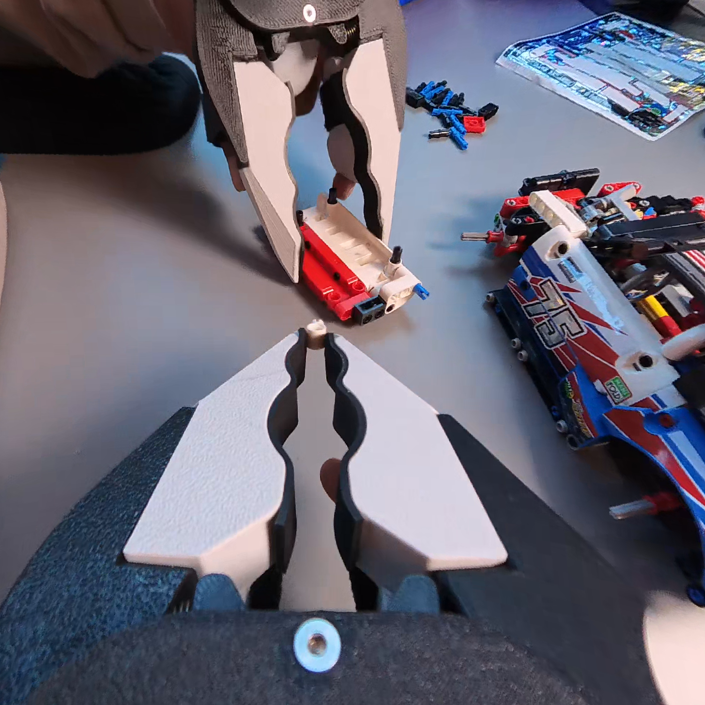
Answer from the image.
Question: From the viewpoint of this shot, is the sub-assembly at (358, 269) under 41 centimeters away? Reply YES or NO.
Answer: YES.

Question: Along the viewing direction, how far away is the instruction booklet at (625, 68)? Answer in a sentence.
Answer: It's 39.8 centimeters away.

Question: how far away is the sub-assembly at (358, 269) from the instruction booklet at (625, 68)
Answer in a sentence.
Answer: That's roughly 36.8 centimeters.

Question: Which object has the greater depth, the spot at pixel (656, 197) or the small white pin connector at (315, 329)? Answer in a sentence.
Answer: The spot at pixel (656, 197), it's more distant.

